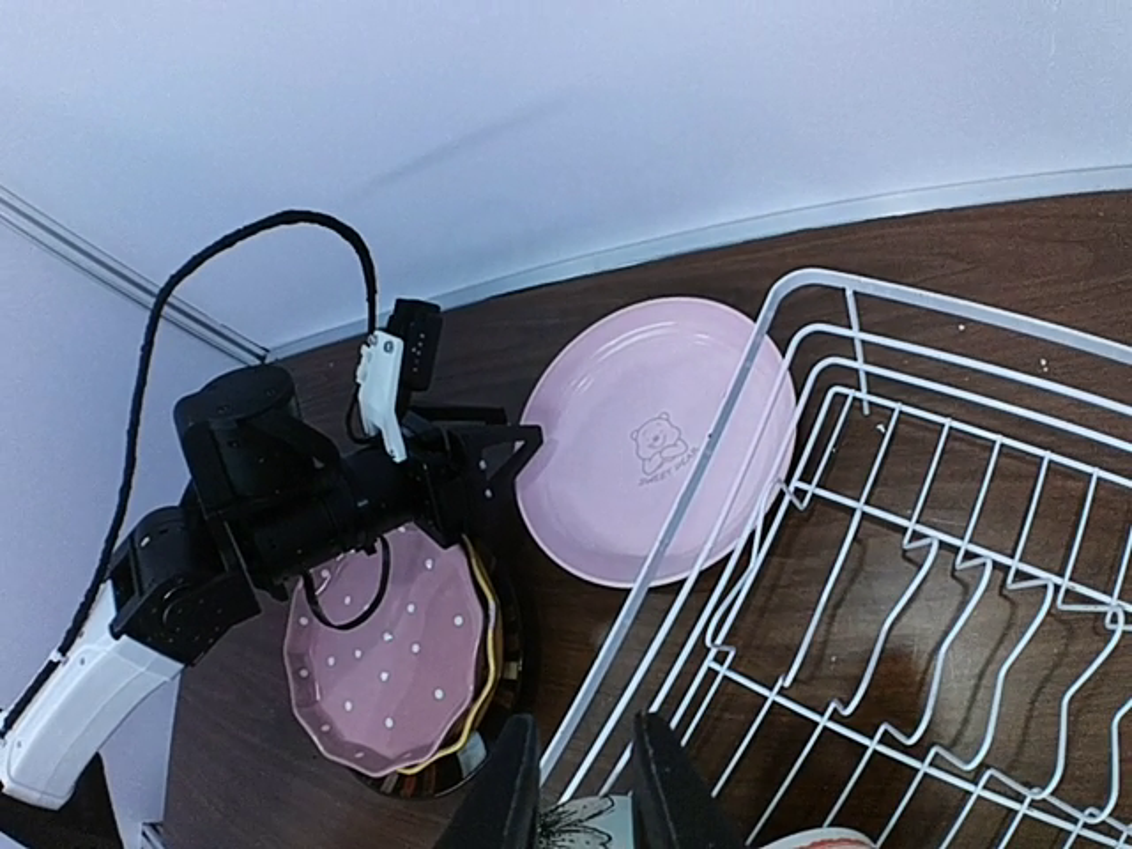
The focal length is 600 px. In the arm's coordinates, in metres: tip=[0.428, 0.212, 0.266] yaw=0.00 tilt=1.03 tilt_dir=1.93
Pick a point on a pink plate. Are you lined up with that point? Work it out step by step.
Pink plate: pixel (627, 402)
Going straight down, the gripper lands at: (820, 716)
Gap right in the picture ≈ -0.102 m
Gap up in the picture ≈ 0.223 m
Picture right, in the arm's axes = (cos(yaw), sin(yaw)) = (cos(0.00), sin(0.00)) = (1.000, 0.000)
Picture up, in the arm's axes = (-sin(yaw), cos(yaw)) = (0.000, 1.000)
Move = gap right · picture right + gap up · picture up = -0.102 · (1.000, 0.000) + 0.223 · (0.000, 1.000) = (-0.102, 0.223) m
Goal = tip + move = (0.428, 0.212) + (-0.102, 0.223) = (0.326, 0.435) m
Length of the move = √((-0.102)² + 0.223²) = 0.245 m
Lined up (within 0.02 m)? 0.245 ≥ 0.02, so no
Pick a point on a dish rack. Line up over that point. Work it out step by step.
Dish rack: pixel (897, 667)
Going straight down, the gripper lands at: (820, 716)
Gap right in the picture ≈ 0.044 m
Gap up in the picture ≈ 0.019 m
Picture right, in the arm's axes = (cos(yaw), sin(yaw)) = (cos(0.00), sin(0.00)) = (1.000, 0.000)
Picture up, in the arm's axes = (-sin(yaw), cos(yaw)) = (0.000, 1.000)
Move = gap right · picture right + gap up · picture up = 0.044 · (1.000, 0.000) + 0.019 · (0.000, 1.000) = (0.044, 0.019) m
Goal = tip + move = (0.428, 0.212) + (0.044, 0.019) = (0.472, 0.231) m
Length of the move = √(0.044² + 0.019²) = 0.048 m
Lined up to begin with (within 0.02 m)? 0.048 ≥ 0.02, so no
